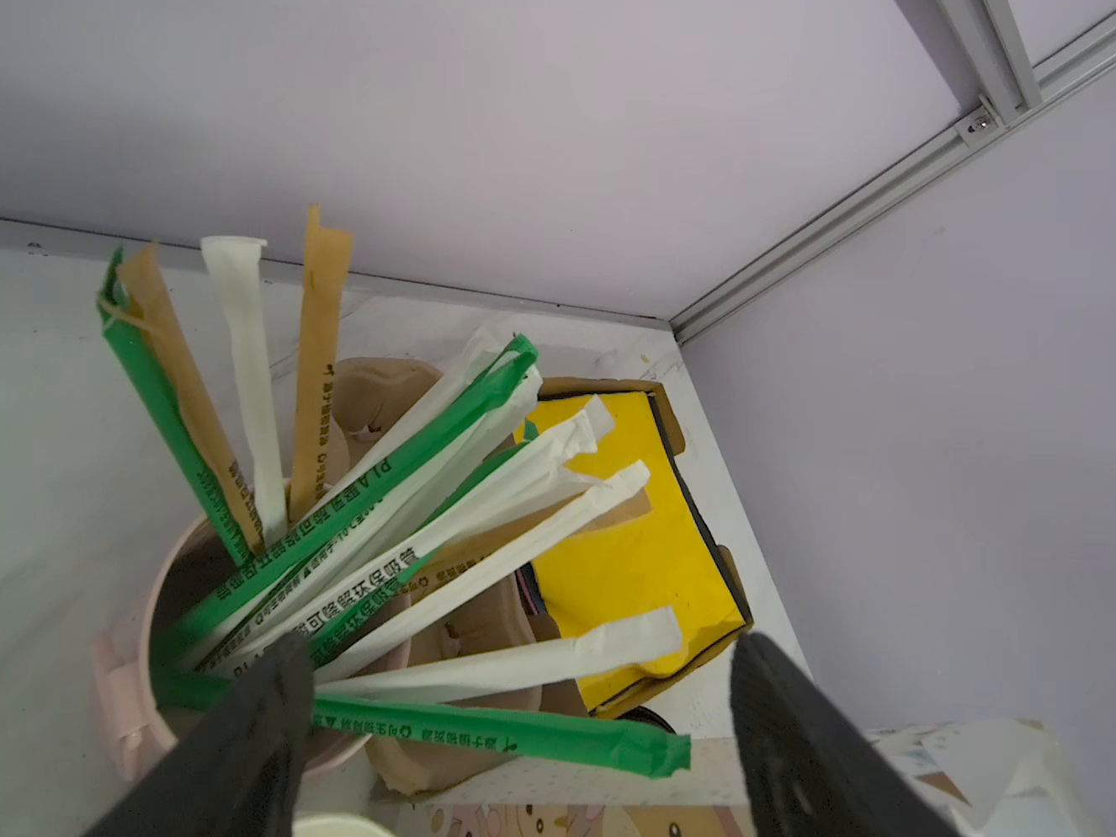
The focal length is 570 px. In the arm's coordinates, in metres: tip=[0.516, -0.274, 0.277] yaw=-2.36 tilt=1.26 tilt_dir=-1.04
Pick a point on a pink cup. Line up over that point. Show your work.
Pink cup: pixel (137, 735)
Spot straight below the gripper: (168, 795)
Offset right in the picture ≈ -0.033 m
Offset up in the picture ≈ 0.007 m
Picture right, in the arm's axes = (cos(yaw), sin(yaw)) = (cos(-2.36), sin(-2.36)) = (-0.710, -0.704)
Picture up, in the arm's axes = (-sin(yaw), cos(yaw)) = (0.704, -0.710)
Move = offset right × picture right + offset up × picture up = -0.033 × (-0.710, -0.704) + 0.007 × (0.704, -0.710) = (0.028, 0.018) m
Target = tip + move = (0.516, -0.274) + (0.028, 0.018) = (0.544, -0.256) m
Length of the move = √(0.028² + 0.018²) = 0.033 m
Lined up already (within 0.02 m)? 0.033 ≥ 0.02, so no
